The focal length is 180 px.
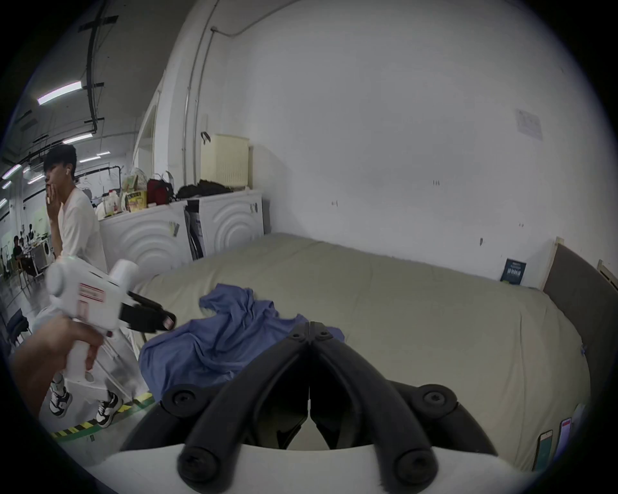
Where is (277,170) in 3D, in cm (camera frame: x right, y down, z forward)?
(-26.3, -64.4, 142.9)

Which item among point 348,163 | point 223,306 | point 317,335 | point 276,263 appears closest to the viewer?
point 317,335

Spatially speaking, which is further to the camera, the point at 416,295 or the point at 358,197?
the point at 358,197

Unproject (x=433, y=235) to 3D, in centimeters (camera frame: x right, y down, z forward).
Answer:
(72.9, -7.1, 91.4)

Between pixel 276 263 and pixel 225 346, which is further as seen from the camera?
pixel 276 263

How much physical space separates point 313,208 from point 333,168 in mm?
330

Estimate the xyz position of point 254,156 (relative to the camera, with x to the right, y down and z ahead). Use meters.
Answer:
(-0.517, -0.854, 1.536)

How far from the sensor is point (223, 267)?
2.787ft

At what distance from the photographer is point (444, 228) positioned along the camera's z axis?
0.87 meters

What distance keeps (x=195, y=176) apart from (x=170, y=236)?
1.15 meters

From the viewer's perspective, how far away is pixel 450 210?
820 mm

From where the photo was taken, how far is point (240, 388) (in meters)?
0.05

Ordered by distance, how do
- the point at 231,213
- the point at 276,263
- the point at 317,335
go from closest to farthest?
1. the point at 317,335
2. the point at 276,263
3. the point at 231,213

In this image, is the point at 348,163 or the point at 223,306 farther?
the point at 348,163

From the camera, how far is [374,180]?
3.392 ft

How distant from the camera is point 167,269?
34.10 inches

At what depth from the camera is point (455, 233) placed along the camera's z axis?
0.83 m

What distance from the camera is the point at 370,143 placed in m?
0.97

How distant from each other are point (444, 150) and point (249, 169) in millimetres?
1607

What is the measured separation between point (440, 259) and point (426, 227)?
0.22 metres

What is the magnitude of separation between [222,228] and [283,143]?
2.708 feet

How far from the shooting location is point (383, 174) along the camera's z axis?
3.255ft

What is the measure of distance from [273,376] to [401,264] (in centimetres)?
99.3
